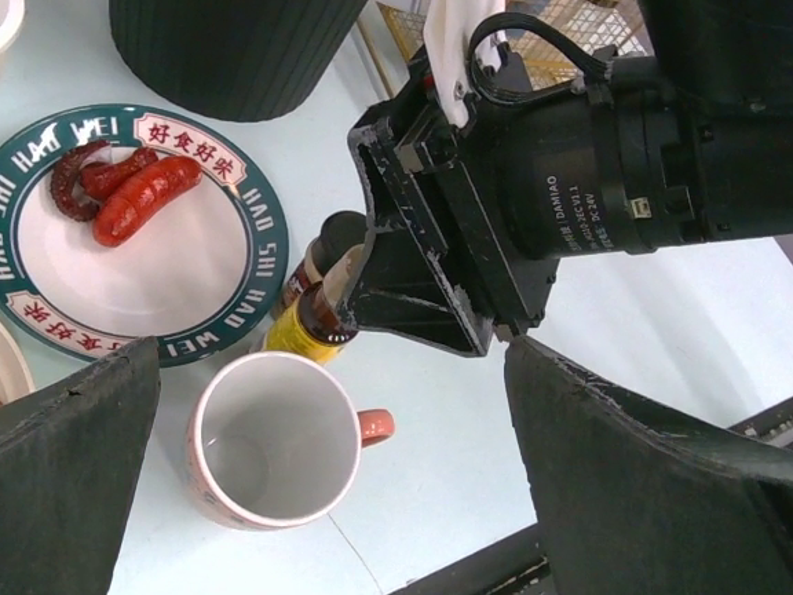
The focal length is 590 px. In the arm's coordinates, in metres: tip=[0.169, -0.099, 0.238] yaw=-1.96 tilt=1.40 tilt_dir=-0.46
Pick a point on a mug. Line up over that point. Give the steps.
Mug: at (280, 446)
Where the gripper would land: (186, 497)
Error right in the picture ≈ 0.046 m
Error up in the picture ≈ 0.025 m
Picture right, in the arm's axes = (cos(yaw), sin(yaw)) = (cos(-1.96), sin(-1.96)) = (-0.379, -0.925)
Picture up, in the arm's axes = (-sin(yaw), cos(yaw)) = (0.925, -0.379)
Move = error right · picture right + error up · picture up = 0.046 · (-0.379, -0.925) + 0.025 · (0.925, -0.379) = (0.006, -0.052) m
New position = tip + move = (0.169, -0.099) + (0.006, -0.052) = (0.175, -0.151) m
Length of the move = √(0.006² + (-0.052)²) = 0.052 m
Lined up before moving (within 0.02 m)? 0.052 ≥ 0.02, so no
